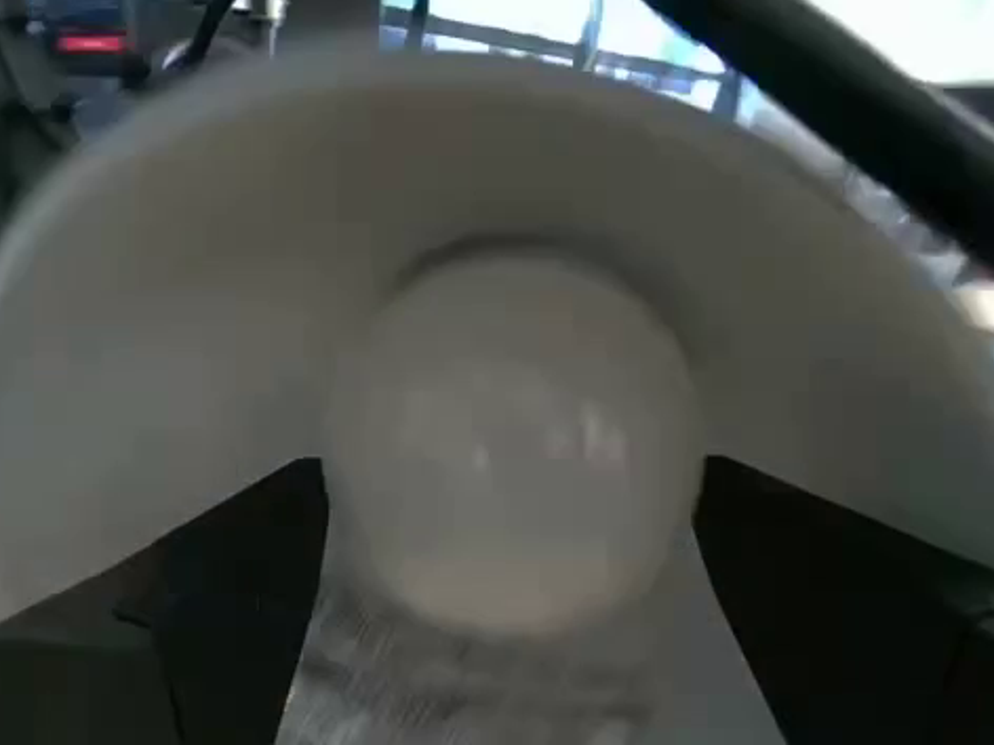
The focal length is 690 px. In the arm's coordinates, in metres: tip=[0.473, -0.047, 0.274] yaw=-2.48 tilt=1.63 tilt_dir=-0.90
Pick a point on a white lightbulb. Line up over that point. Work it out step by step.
White lightbulb: at (512, 440)
Where the gripper would land: (516, 487)
Offset right in the image ≈ -0.002 m
Offset up in the image ≈ -0.002 m
Image right, in the arm's axes = (cos(yaw), sin(yaw)) = (cos(-2.48), sin(-2.48)) = (-0.789, -0.614)
Image up, in the arm's axes = (-sin(yaw), cos(yaw)) = (0.614, -0.789)
Move = offset right × image right + offset up × image up = -0.002 × (-0.789, -0.614) + (-0.002) × (0.614, -0.789) = (0.000, 0.003) m
Goal = tip + move = (0.473, -0.047) + (0.000, 0.003) = (0.473, -0.044) m
Distance to move = √(0.000² + 0.003²) = 0.003 m
Lined up to begin with (within 0.02 m)? 0.003 < 0.02, so yes
